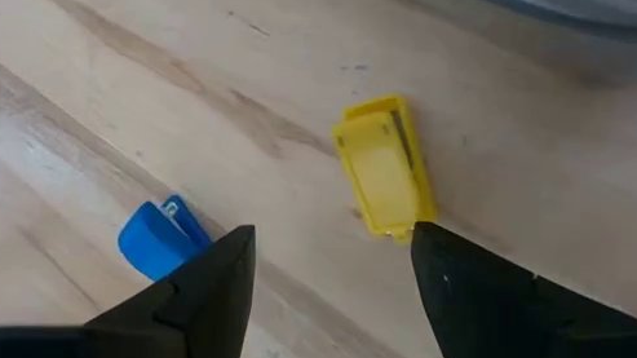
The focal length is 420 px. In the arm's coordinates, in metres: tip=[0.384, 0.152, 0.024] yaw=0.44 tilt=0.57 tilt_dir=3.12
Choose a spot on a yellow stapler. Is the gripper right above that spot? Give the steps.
Yellow stapler: at (385, 166)
Going straight down, the gripper lands at: (366, 219)
Error right in the image ≈ 0.012 m
Error up in the image ≈ 0.020 m
Image right, in the arm's axes = (cos(yaw), sin(yaw)) = (cos(0.44), sin(0.44)) = (0.905, 0.426)
Image up, in the arm's axes = (-sin(yaw), cos(yaw)) = (-0.426, 0.905)
Move = error right · image right + error up · image up = 0.012 · (0.905, 0.426) + 0.020 · (-0.426, 0.905) = (0.002, 0.023) m
New position = tip + move = (0.384, 0.152) + (0.002, 0.023) = (0.386, 0.175) m
Length of the move = √(0.002² + 0.023²) = 0.023 m
Lined up (within 0.02 m)? 0.023 ≥ 0.02, so no
